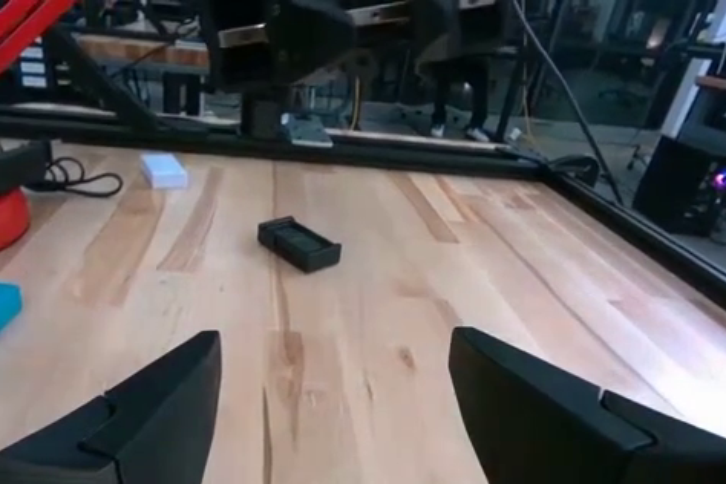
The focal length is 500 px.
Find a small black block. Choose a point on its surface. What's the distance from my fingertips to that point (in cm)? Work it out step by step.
Where the fingertips would meet: at (351, 358), depth: about 10.9 cm
Small black block: at (302, 244), depth: about 38.1 cm
Ahead = object depth - fingertip depth = 38.1 - 10.9 = 27.2 cm
Right of the fingertips: about -1.0 cm
Down from the fingertips: about -4.0 cm
Total distance = sqrt(ahead^2 + right^2 + down^2) = sqrt(27.2^2 + (-1.0)^2 + (-4.0)^2) = 27.5 cm
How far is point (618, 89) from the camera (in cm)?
367.5
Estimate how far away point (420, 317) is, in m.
0.33
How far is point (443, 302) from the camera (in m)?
0.35
